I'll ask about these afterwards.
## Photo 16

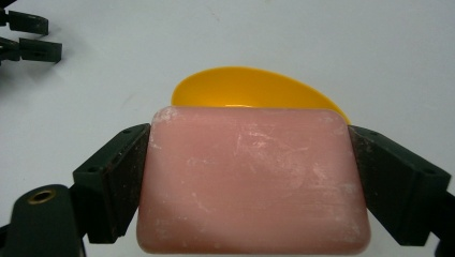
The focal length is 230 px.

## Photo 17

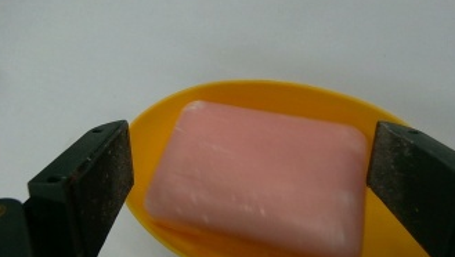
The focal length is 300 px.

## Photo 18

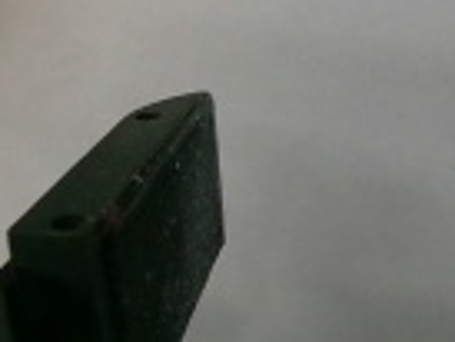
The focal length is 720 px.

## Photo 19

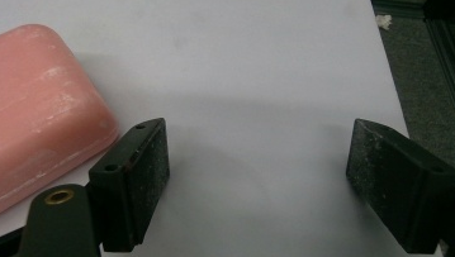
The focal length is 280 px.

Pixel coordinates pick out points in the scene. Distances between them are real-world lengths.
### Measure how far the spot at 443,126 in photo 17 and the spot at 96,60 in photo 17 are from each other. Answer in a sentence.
The distance is about 233 mm.

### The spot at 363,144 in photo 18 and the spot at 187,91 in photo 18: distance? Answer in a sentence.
It comes to 38 mm.

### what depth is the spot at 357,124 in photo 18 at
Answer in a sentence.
It's 134 mm away.

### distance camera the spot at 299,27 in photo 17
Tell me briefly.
About 197 mm.

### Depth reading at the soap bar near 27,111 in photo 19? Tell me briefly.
Around 85 mm.

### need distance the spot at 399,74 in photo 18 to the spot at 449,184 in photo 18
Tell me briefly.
Roughly 25 mm.

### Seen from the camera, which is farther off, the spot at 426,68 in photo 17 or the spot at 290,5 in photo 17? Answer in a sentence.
My answer is the spot at 290,5 in photo 17.

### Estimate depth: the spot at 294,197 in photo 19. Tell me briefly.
Looks like 102 mm.

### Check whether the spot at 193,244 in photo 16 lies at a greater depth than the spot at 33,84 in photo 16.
No

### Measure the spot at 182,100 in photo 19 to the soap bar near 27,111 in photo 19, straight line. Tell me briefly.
Estimated: 56 mm.

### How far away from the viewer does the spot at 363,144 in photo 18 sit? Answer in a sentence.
It's about 132 mm away.

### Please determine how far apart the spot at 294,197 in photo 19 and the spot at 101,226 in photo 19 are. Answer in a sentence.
The distance is about 66 mm.

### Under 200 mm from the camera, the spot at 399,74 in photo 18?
Yes

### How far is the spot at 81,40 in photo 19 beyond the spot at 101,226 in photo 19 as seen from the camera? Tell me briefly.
Roughly 73 mm farther from the camera.

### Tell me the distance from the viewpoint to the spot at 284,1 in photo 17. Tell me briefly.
Around 207 mm.

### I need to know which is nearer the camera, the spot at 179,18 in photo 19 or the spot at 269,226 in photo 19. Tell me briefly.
The spot at 269,226 in photo 19, it seems.

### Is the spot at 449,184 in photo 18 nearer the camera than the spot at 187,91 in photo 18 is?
Yes

